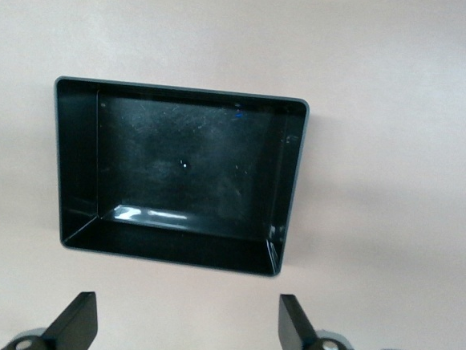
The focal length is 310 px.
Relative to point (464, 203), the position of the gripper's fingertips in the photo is lower.
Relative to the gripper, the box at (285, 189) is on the right.
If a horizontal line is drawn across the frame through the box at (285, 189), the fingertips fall below it.
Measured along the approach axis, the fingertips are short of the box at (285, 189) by 11.5 inches.
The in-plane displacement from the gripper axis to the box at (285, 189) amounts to 4.8 inches to the right and 1.0 inches up.
